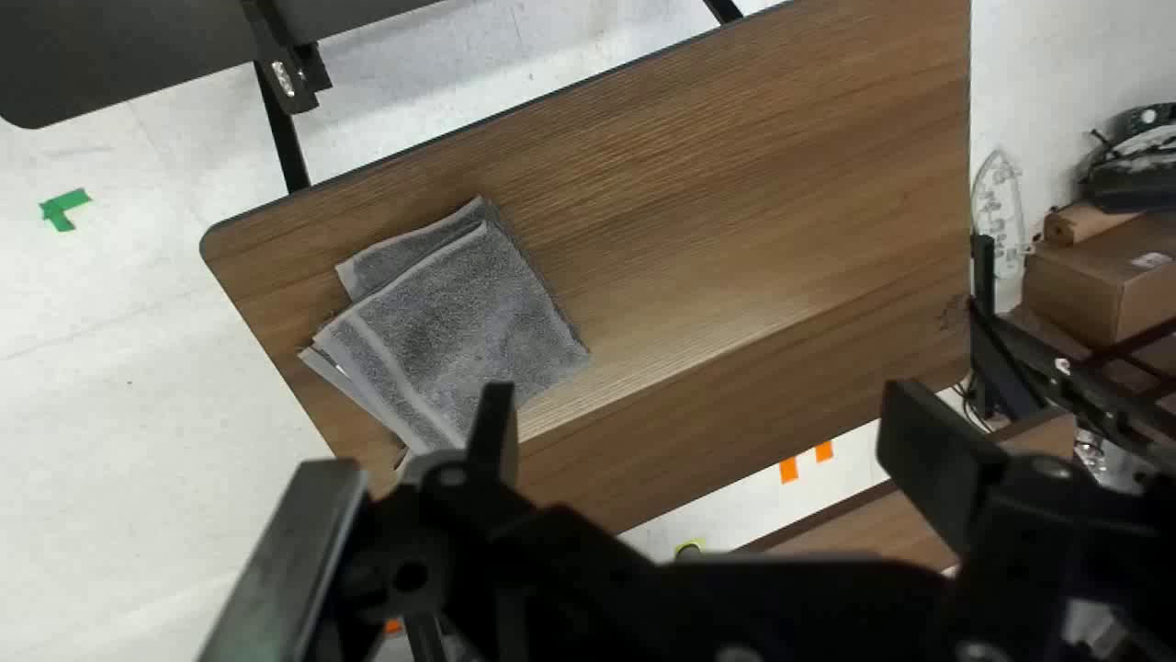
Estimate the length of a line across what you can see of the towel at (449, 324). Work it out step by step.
Actual size: about 18.5 cm
Opposite edges: (344, 392), (533, 271)
Apparent size = sqrt((533 - 344)^2 + (392 - 271)^2) = 224 px
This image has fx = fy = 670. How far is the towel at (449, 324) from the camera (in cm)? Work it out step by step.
Distance from the camera = focal length * actual size / apparent size = 670 * 18.5 / 224 = 55.3 cm
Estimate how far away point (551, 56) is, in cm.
111.3
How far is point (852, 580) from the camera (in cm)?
9.2
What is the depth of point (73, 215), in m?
1.032
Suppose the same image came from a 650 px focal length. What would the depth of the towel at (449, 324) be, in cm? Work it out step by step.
Distance from the camera = focal length * actual size / apparent size = 650 * 18.5 / 224 = 53.7 cm
